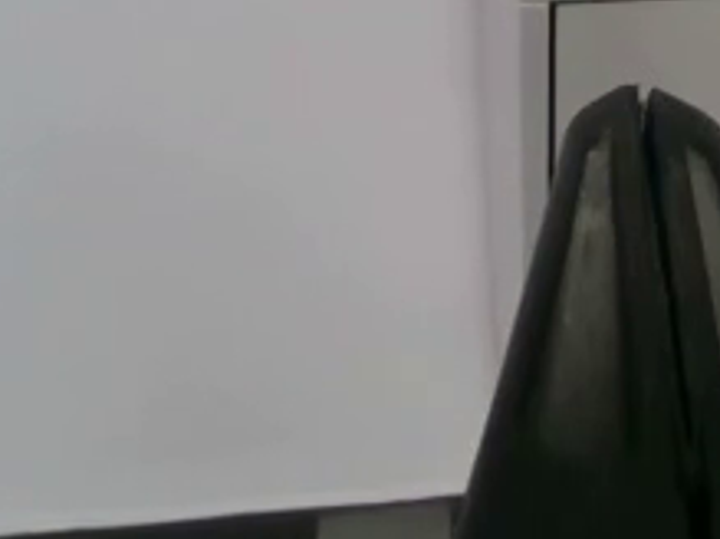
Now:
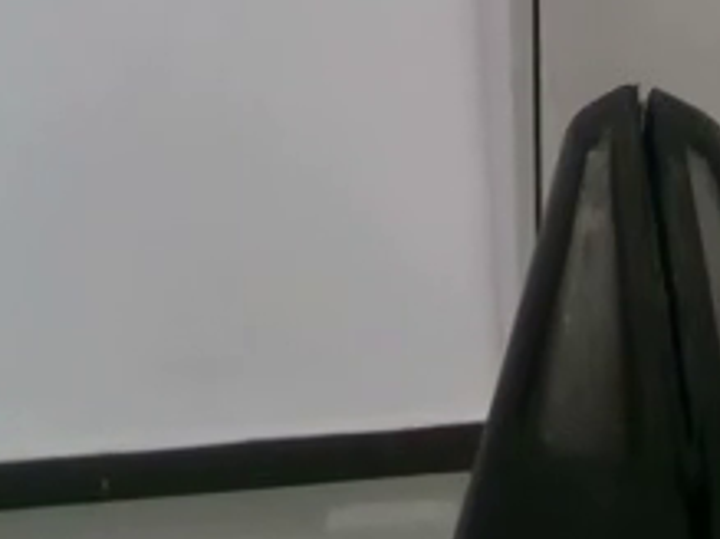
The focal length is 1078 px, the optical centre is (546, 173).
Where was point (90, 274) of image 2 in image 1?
[57, 349]
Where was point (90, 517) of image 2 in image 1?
out of view
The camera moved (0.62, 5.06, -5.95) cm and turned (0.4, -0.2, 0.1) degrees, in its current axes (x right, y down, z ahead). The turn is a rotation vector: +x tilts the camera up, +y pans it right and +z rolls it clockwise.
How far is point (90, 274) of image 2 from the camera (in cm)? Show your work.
Same point in image 1: (57, 349)
Lens distortion: small
Corrected for the turn = (57, 349) rotated by (-0.4, 0.2, -0.1) degrees = (61, 357)
Shift in y = 357 - 274 = 83 px
Pixels from centre = 357 - 173 = 184 px
Depth = (focal length · move down - pixels from centre · move ahead) / shift = (1078 · 5.06 - 184 · (-5.95)) / 83 = (5454.68 - (-1094.8)) / 83 = 6549.48 / 83 = 78.9 cm
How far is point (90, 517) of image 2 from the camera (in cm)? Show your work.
Same point in image 1: out of view, so can't triangulate
Depth ≈ 92.0 cm
